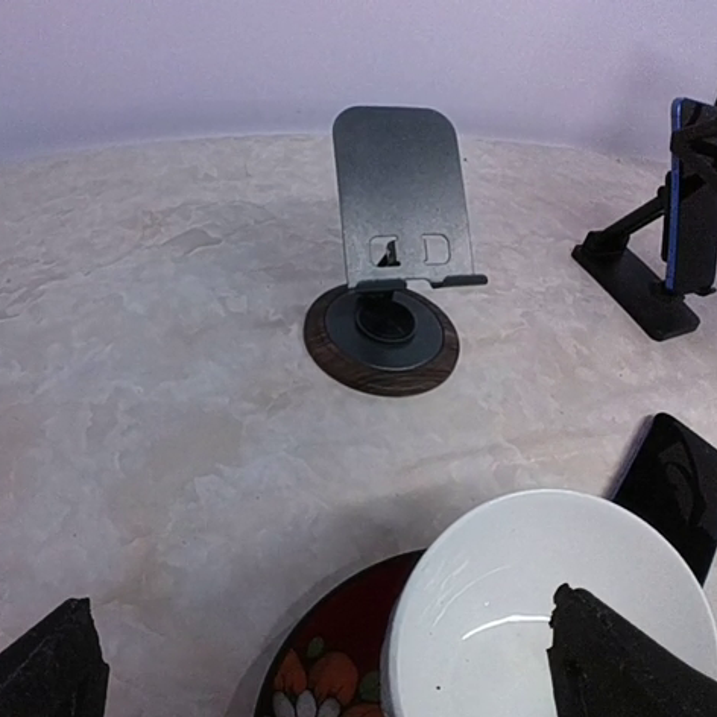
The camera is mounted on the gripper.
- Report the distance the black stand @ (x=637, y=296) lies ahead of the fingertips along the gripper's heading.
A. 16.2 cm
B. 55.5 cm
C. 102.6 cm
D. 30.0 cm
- D
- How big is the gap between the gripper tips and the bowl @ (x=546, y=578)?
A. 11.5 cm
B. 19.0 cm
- A
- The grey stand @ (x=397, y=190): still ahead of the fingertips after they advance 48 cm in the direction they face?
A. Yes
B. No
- B
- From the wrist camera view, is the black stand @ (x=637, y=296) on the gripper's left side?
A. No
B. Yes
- A
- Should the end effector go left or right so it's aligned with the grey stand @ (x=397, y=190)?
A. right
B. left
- A
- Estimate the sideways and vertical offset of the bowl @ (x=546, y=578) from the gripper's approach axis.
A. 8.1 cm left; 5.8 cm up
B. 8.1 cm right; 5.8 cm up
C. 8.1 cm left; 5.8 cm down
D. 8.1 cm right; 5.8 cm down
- D
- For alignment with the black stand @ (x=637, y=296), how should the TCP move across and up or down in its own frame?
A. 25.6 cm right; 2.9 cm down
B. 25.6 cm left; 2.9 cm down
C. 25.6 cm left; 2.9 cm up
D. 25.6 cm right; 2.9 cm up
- A
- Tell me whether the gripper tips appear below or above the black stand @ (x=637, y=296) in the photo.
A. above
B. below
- B
